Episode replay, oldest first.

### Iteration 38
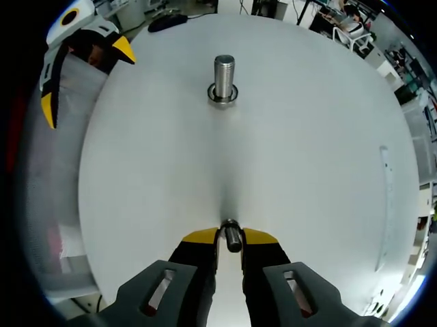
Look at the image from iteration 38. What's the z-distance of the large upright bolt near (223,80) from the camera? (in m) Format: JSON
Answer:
{"estimate_m": 0.125}

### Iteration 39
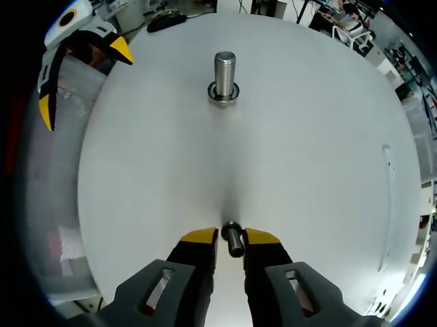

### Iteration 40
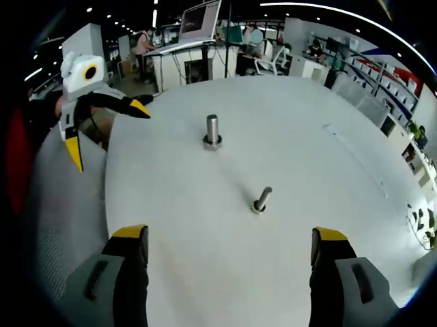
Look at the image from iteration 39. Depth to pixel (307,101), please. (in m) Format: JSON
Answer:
{"estimate_m": 0.167}
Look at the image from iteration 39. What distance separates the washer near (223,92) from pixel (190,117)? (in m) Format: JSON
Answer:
{"estimate_m": 0.048}
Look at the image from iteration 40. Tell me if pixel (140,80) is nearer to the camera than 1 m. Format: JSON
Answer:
{"estimate": false}
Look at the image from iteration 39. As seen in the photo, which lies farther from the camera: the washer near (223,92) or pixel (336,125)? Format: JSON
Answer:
{"estimate": "pixel (336,125)"}
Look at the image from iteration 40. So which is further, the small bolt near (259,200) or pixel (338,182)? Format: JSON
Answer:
{"estimate": "pixel (338,182)"}
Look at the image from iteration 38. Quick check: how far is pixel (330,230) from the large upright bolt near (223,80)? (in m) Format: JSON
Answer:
{"estimate_m": 0.219}
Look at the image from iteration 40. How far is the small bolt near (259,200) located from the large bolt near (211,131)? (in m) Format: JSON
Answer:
{"estimate_m": 0.140}
